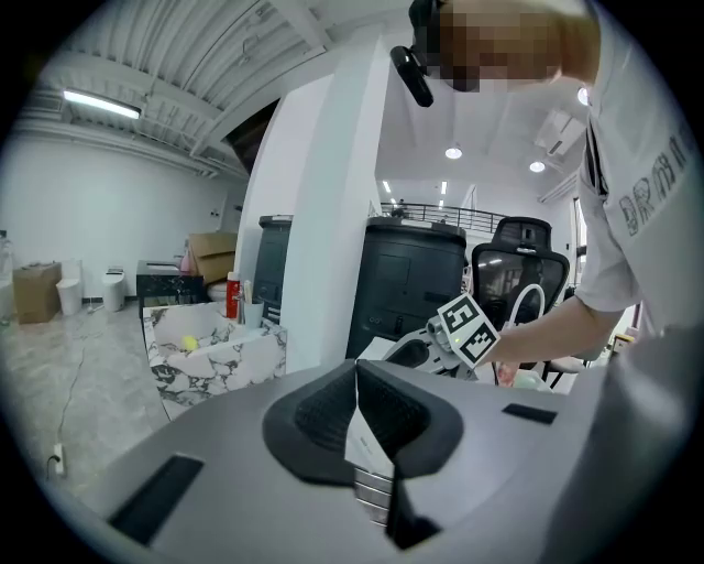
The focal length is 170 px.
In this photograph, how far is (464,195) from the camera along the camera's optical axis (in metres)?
5.021

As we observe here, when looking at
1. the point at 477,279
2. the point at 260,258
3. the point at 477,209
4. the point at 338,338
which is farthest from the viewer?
the point at 477,209

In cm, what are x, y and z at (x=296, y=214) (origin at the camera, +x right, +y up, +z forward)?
(-21.2, 25.1, 57.9)

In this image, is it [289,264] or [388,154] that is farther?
[388,154]

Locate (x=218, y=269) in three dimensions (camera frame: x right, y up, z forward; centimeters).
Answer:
(-118.3, 10.5, 122.4)

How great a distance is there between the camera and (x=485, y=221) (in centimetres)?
473.9

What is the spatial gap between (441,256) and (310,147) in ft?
2.354

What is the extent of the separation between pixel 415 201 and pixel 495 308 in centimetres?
631.7

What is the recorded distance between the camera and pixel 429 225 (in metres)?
0.637

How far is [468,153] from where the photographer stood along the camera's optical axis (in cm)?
395.2

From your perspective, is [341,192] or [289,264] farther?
[289,264]

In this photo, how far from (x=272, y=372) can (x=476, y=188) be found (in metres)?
7.414

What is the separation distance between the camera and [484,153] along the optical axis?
371.1cm

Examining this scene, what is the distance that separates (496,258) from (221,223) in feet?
14.241

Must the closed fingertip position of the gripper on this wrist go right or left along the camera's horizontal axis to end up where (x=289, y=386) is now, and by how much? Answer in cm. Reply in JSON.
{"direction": "left", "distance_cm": 4.0}

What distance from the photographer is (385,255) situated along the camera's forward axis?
2.461ft

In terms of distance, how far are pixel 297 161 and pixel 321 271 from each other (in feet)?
4.439

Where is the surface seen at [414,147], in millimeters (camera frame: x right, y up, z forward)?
(1998, 4417, 4414)

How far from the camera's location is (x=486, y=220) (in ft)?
15.505

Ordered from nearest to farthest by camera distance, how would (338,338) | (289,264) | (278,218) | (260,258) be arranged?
(289,264)
(338,338)
(278,218)
(260,258)

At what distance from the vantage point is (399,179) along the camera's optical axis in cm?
557.4

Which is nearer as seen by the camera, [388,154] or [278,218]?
[278,218]

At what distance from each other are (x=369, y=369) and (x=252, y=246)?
53.10 inches

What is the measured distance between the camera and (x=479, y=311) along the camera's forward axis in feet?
0.653

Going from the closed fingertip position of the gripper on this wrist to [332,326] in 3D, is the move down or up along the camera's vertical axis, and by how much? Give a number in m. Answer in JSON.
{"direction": "down", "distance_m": 0.114}

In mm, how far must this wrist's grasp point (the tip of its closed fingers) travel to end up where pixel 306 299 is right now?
488

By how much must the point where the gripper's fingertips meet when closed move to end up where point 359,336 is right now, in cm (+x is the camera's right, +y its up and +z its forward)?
(2.1, -22.1, 68.9)
